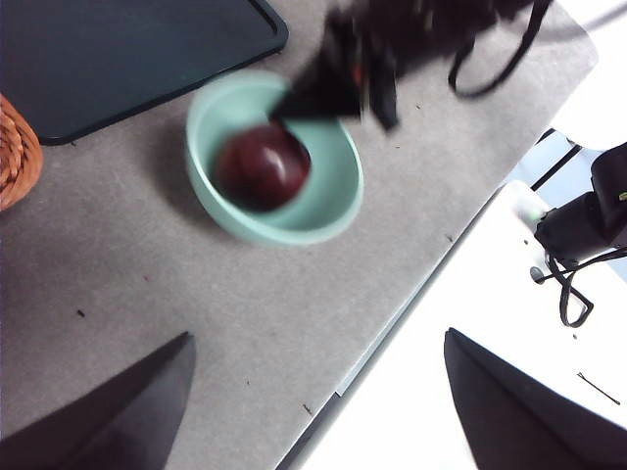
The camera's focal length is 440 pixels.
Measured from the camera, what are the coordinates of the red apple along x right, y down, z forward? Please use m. (-0.040, -0.047, 0.304)
